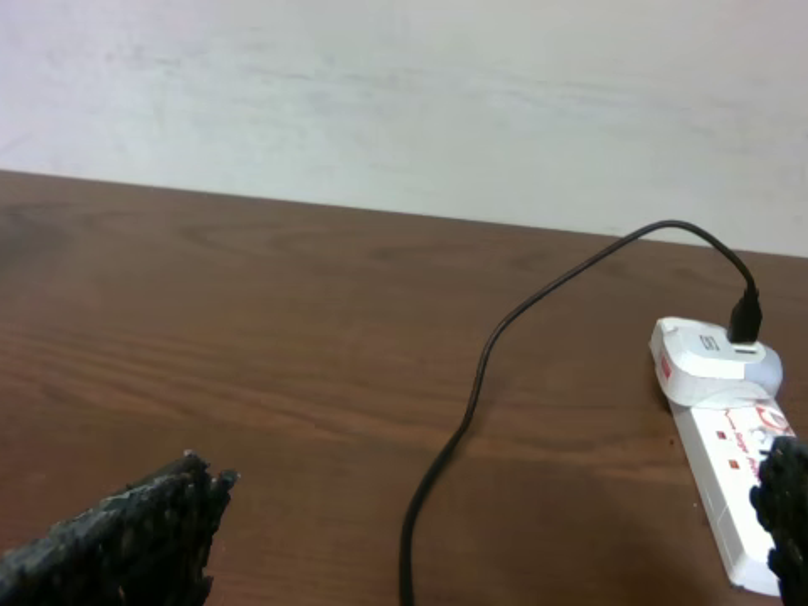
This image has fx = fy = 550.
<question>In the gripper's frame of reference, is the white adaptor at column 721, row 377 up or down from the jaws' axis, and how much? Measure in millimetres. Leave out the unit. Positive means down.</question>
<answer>104</answer>
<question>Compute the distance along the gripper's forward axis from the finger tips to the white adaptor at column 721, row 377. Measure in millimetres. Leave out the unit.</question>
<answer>203</answer>
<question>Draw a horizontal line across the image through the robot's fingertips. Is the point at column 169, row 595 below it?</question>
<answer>yes</answer>
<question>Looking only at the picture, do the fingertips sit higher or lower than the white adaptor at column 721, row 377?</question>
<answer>lower</answer>
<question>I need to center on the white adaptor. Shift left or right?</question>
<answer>right</answer>
